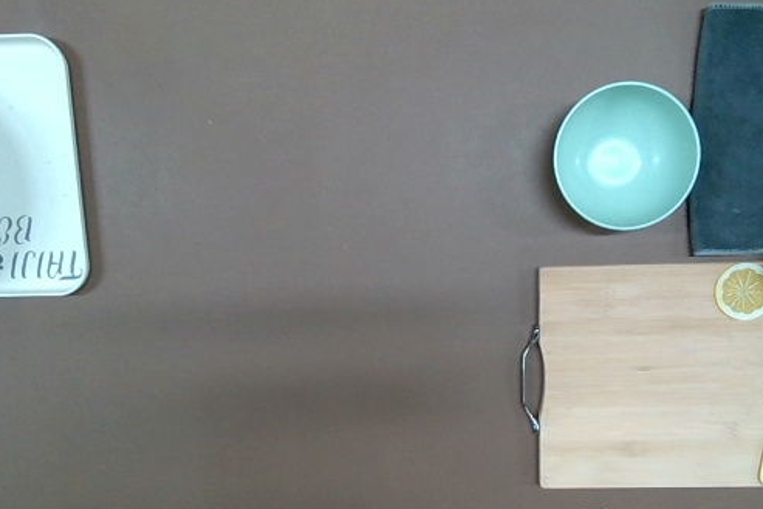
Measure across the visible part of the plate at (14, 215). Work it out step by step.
Physical size ~ 26.9 cm
Edges: (17, 34), (17, 296)
Size in pixels = 296 - 34 = 262 px
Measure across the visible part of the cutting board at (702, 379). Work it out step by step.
Physical size ~ 23.8 cm
Edges: (702, 262), (702, 486)
Size in pixels = 486 - 262 = 224 px
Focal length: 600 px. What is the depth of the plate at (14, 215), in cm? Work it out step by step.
Depth = focal length * physical size / size in pixels = 600 * 26.9 / 262 = 61.6 cm
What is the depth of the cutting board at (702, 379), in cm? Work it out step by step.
Depth = focal length * physical size / size in pixels = 600 * 23.8 / 224 = 63.8 cm
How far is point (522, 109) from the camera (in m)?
0.593
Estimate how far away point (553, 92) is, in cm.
58.9
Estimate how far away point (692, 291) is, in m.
0.605
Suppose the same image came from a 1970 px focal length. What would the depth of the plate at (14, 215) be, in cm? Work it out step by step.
Depth = focal length * physical size / size in pixels = 1970 * 26.9 / 262 = 202.3 cm
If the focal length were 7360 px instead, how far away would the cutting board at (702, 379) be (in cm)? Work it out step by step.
Depth = focal length * physical size / size in pixels = 7360 * 23.8 / 224 = 782.0 cm
